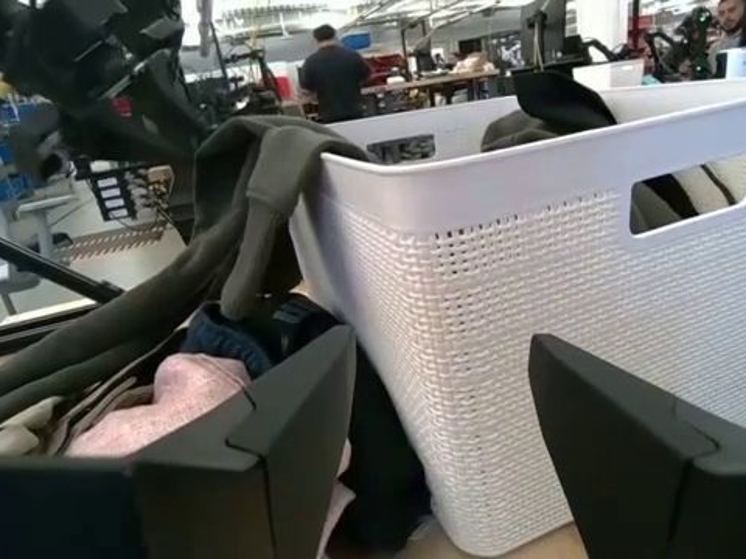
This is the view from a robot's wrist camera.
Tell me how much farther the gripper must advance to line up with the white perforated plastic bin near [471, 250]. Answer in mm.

76 millimeters ahead.

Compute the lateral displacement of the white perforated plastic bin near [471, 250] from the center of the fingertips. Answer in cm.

1.8 centimeters right to line up with the white perforated plastic bin near [471, 250].

